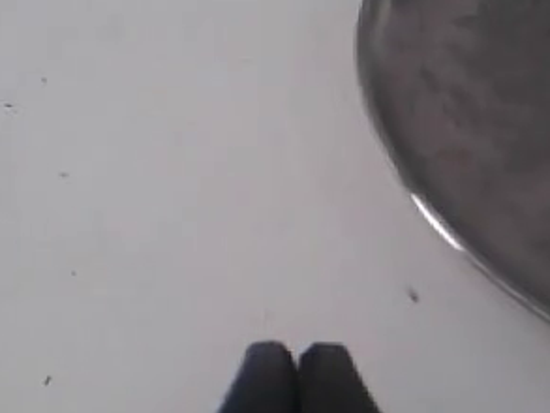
Measured from the camera, the point at (297, 235) is 27.5 cm away.
The point at (288, 323) sits 25.9 cm from the camera.
In camera coordinates, the point at (85, 6) has a depth of 33.0 cm.
The point at (286, 100) appears at a camera distance of 30.3 cm.
The point at (282, 184) lies at roughly 28.6 cm from the camera.
The point at (254, 147) sits 29.4 cm from the camera.
